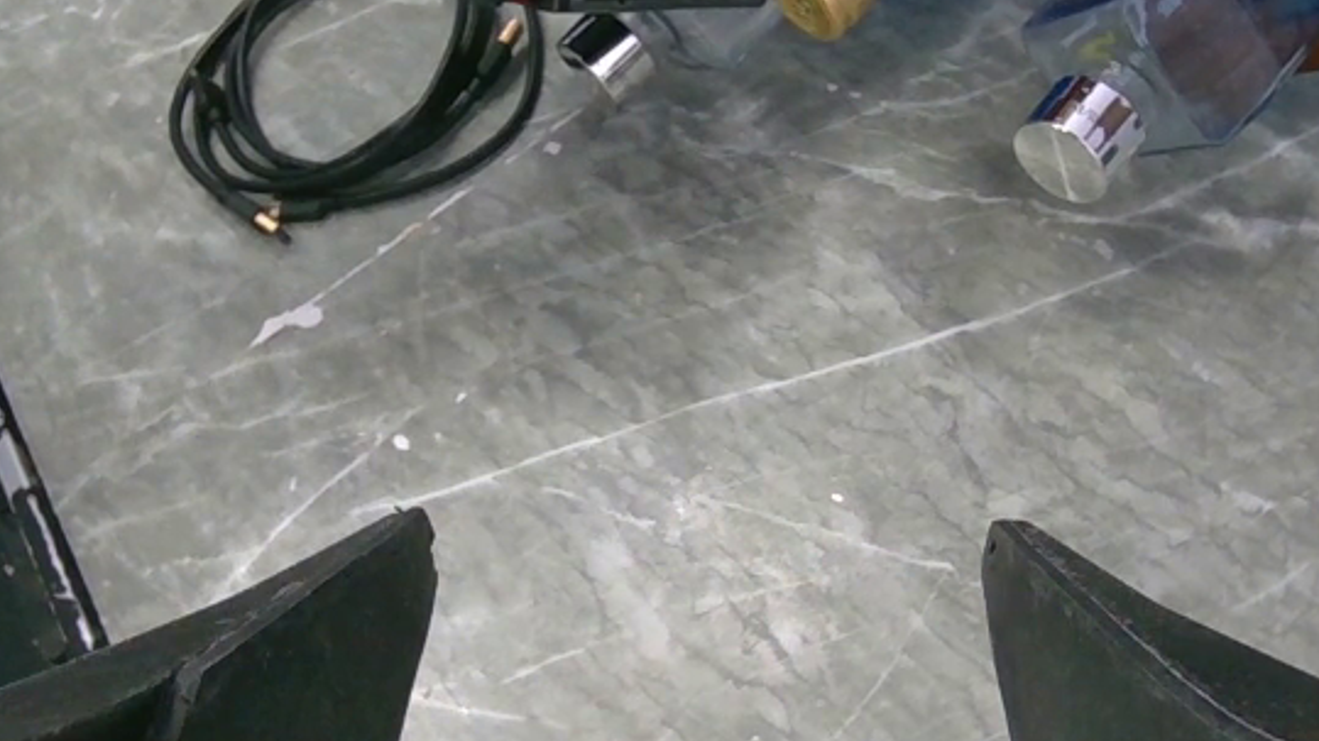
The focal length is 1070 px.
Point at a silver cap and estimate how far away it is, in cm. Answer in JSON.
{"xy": [1080, 135], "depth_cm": 31.8}
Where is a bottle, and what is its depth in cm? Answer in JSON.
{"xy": [1168, 47], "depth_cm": 31.4}
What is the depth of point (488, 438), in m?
0.41
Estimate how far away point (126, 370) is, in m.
0.45
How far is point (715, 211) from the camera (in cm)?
43.1
